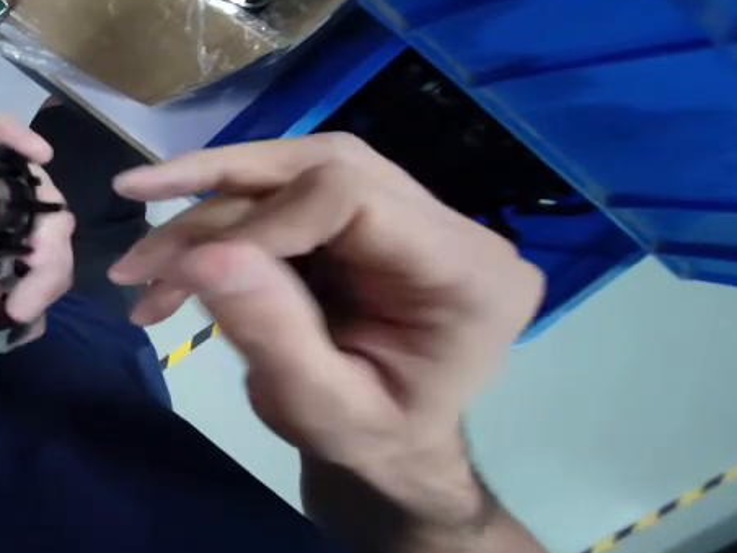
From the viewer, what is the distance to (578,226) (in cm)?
67.7

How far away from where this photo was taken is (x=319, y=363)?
0.15 metres

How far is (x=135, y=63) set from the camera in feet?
1.29

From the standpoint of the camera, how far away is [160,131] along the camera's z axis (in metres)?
0.50

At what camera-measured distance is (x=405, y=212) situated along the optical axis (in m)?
0.15

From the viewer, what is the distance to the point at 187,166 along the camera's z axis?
0.15 meters

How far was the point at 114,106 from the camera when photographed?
0.47m

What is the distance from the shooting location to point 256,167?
16.1 centimetres
